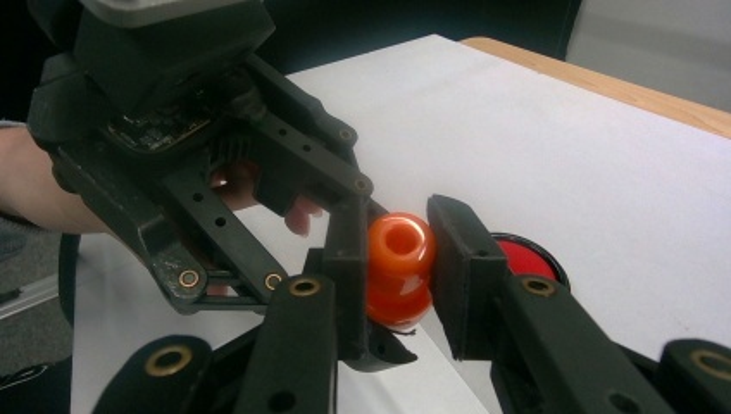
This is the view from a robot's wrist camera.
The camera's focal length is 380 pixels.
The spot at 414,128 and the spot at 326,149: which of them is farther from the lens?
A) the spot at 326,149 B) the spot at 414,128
B) the spot at 414,128
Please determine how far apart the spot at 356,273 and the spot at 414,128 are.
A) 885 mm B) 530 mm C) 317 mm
C) 317 mm
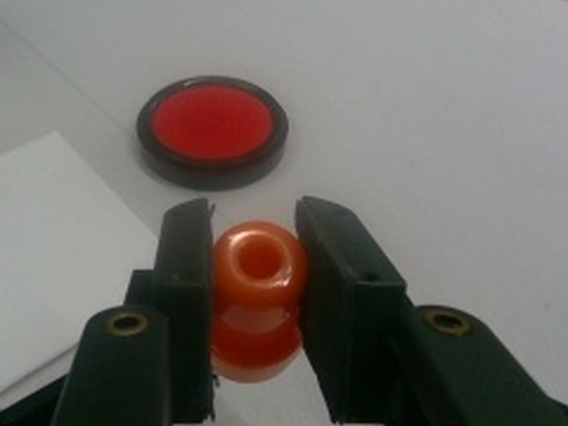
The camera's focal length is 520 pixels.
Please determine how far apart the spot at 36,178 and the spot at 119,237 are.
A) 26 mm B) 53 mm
B) 53 mm
